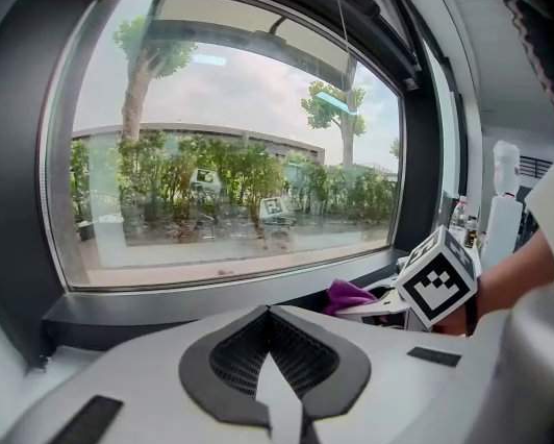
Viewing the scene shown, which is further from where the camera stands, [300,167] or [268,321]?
[300,167]

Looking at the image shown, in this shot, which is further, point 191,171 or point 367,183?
point 367,183

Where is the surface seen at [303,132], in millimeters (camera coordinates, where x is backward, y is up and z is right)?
(-287, 174, 53)

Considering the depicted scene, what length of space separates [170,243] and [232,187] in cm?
13.6

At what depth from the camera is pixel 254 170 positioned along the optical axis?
258mm

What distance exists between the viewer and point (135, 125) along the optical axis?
162 millimetres

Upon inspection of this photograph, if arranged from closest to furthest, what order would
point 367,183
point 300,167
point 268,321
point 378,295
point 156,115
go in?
1. point 268,321
2. point 156,115
3. point 378,295
4. point 300,167
5. point 367,183

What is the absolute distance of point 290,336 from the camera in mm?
76

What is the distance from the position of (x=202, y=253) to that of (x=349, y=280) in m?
0.28

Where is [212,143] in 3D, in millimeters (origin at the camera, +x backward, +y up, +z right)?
(-220, 124, -98)

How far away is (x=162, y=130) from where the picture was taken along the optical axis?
0.18 metres

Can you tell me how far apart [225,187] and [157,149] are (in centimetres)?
11.9

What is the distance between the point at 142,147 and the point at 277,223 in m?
0.26

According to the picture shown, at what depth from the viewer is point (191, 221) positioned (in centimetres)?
22.7

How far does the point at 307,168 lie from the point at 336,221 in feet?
0.49

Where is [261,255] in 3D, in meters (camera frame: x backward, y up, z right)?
(-0.293, -0.064, -0.028)

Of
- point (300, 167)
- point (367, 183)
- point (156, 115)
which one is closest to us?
point (156, 115)

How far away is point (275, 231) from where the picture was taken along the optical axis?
0.30 m

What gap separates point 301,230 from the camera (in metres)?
0.33

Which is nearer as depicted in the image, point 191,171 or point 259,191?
point 191,171

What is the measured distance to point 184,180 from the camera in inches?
8.36

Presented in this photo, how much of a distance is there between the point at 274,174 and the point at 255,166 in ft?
0.12

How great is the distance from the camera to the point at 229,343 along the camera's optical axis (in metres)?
0.06
